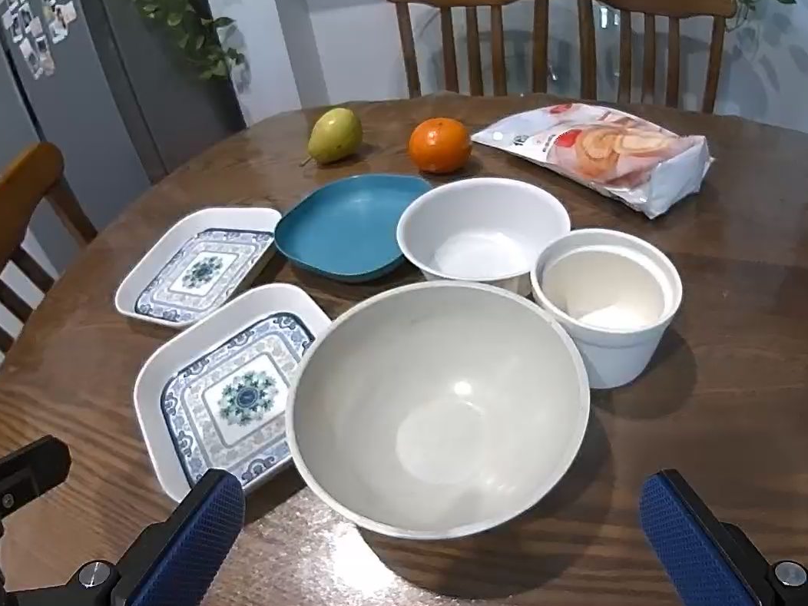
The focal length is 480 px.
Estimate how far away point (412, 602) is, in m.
0.202
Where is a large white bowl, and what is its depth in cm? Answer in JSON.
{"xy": [441, 409], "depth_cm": 26.5}
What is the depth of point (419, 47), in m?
1.197
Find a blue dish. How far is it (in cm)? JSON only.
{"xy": [349, 225], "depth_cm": 40.2}
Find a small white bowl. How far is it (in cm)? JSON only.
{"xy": [610, 302], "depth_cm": 29.1}
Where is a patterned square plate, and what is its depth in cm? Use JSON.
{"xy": [226, 386], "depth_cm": 29.9}
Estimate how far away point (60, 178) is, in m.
0.524
